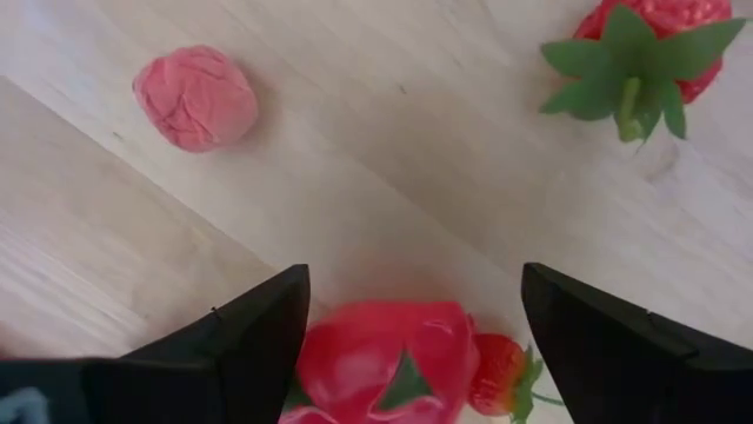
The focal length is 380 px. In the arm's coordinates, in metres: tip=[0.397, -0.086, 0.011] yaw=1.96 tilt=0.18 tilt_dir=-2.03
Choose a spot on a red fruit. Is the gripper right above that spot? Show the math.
Red fruit: at (388, 360)
Spot straight below the gripper: (415, 279)
Offset right in the image ≈ -0.005 m
Offset up in the image ≈ -0.010 m
Image right, in the arm's axes = (cos(yaw), sin(yaw)) = (cos(1.96), sin(1.96)) = (-0.379, 0.925)
Image up, in the arm's axes = (-sin(yaw), cos(yaw)) = (-0.925, -0.379)
Move = offset right × image right + offset up × image up = -0.005 × (-0.379, 0.925) + (-0.010) × (-0.925, -0.379) = (0.011, -0.001) m
Target = tip + move = (0.397, -0.086) + (0.011, -0.001) = (0.408, -0.087) m
Length of the move = √(0.011² + (-0.001)²) = 0.011 m
Lined up (within 0.02 m)? 0.011 < 0.02, so yes
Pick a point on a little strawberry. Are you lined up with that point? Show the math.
Little strawberry: at (500, 371)
Spot straight below the gripper: (415, 279)
Offset right in the image ≈ 0.026 m
Offset up in the image ≈ -0.030 m
Image right, in the arm's axes = (cos(yaw), sin(yaw)) = (cos(1.96), sin(1.96)) = (-0.379, 0.925)
Image up, in the arm's axes = (-sin(yaw), cos(yaw)) = (-0.925, -0.379)
Move = offset right × image right + offset up × image up = 0.026 × (-0.379, 0.925) + (-0.030) × (-0.925, -0.379) = (0.018, 0.035) m
Target = tip + move = (0.397, -0.086) + (0.018, 0.035) = (0.415, -0.051) m
Length of the move = √(0.018² + 0.035²) = 0.039 m
Lined up (within 0.02 m)? 0.039 ≥ 0.02, so no
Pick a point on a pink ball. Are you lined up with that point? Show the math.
Pink ball: at (197, 97)
Spot straight below the gripper: (415, 279)
Offset right in the image ≈ -0.056 m
Offset up in the image ≈ 0.049 m
Image right, in the arm's axes = (cos(yaw), sin(yaw)) = (cos(1.96), sin(1.96)) = (-0.379, 0.925)
Image up, in the arm's axes = (-sin(yaw), cos(yaw)) = (-0.925, -0.379)
Move = offset right × image right + offset up × image up = -0.056 × (-0.379, 0.925) + 0.049 × (-0.925, -0.379) = (-0.024, -0.070) m
Target = tip + move = (0.397, -0.086) + (-0.024, -0.070) = (0.373, -0.156) m
Length of the move = √((-0.024)² + (-0.070)²) = 0.074 m
Lined up (within 0.02 m)? 0.074 ≥ 0.02, so no
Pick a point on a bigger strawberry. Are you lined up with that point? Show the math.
Bigger strawberry: at (642, 47)
Spot straight below the gripper: (415, 279)
Offset right in the image ≈ 0.047 m
Offset up in the image ≈ 0.060 m
Image right, in the arm's axes = (cos(yaw), sin(yaw)) = (cos(1.96), sin(1.96)) = (-0.379, 0.925)
Image up, in the arm's axes = (-sin(yaw), cos(yaw)) = (-0.925, -0.379)
Move = offset right × image right + offset up × image up = 0.047 × (-0.379, 0.925) + 0.060 × (-0.925, -0.379) = (-0.073, 0.021) m
Target = tip + move = (0.397, -0.086) + (-0.073, 0.021) = (0.324, -0.065) m
Length of the move = √((-0.073)² + 0.021²) = 0.076 m
Lined up (within 0.02 m)? 0.076 ≥ 0.02, so no
